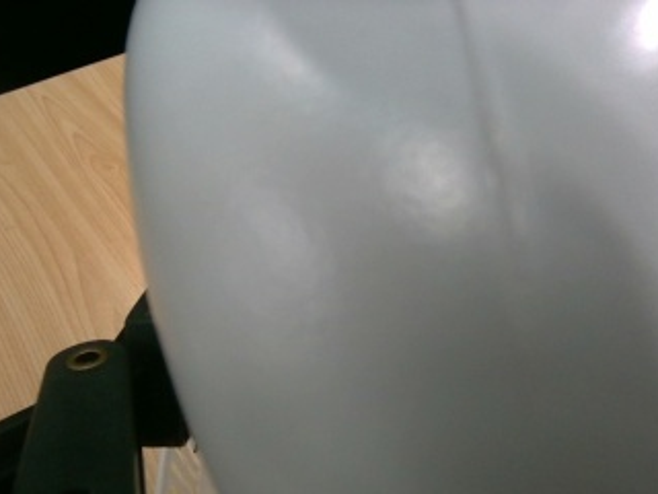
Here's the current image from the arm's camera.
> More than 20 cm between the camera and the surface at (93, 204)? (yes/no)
Yes
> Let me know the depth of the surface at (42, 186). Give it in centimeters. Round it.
35 cm
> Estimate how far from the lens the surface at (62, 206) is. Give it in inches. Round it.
13 in
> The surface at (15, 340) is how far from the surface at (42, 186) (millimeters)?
143 mm
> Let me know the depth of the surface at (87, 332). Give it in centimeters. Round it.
27 cm
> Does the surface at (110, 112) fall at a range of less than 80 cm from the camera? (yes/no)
Yes
